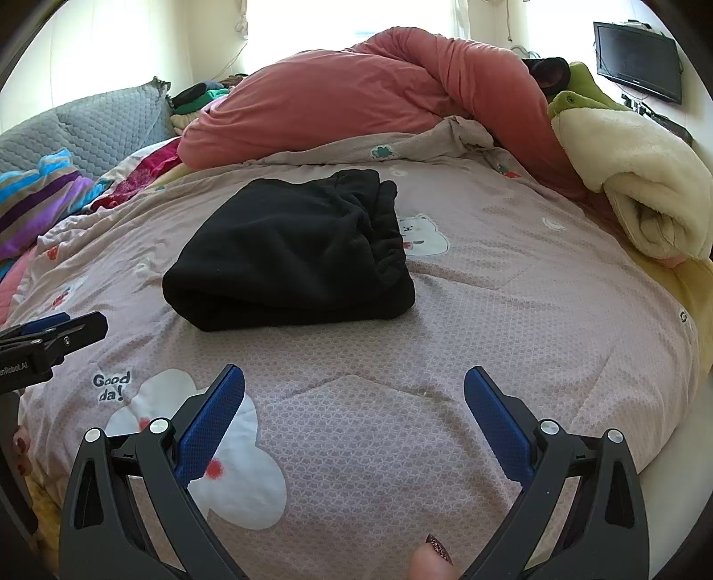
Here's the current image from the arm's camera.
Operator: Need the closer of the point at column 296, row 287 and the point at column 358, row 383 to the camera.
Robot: The point at column 358, row 383.
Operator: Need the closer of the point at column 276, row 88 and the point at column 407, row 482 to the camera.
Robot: The point at column 407, row 482.
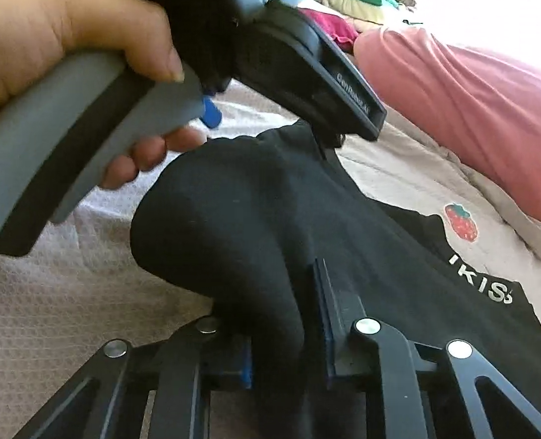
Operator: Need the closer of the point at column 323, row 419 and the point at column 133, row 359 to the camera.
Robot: The point at column 133, row 359.
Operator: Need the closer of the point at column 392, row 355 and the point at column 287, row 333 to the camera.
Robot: The point at column 392, row 355.
